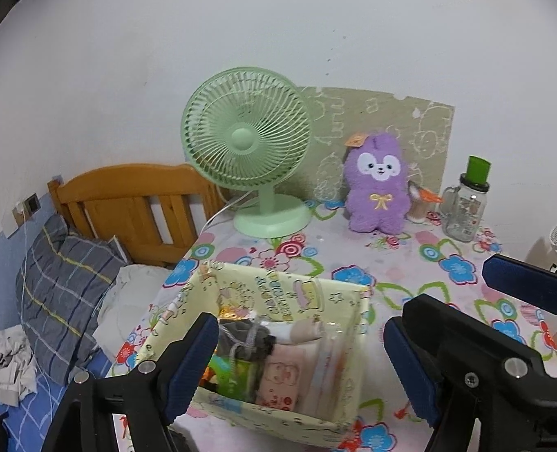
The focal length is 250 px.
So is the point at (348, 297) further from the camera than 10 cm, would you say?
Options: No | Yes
Yes

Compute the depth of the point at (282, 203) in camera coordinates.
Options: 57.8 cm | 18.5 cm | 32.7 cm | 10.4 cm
57.8 cm

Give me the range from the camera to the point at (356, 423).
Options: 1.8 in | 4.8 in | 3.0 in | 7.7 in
7.7 in

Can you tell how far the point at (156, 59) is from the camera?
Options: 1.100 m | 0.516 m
0.516 m

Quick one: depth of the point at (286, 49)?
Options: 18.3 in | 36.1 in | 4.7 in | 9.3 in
18.3 in

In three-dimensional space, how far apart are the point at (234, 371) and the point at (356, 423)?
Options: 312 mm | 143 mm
143 mm

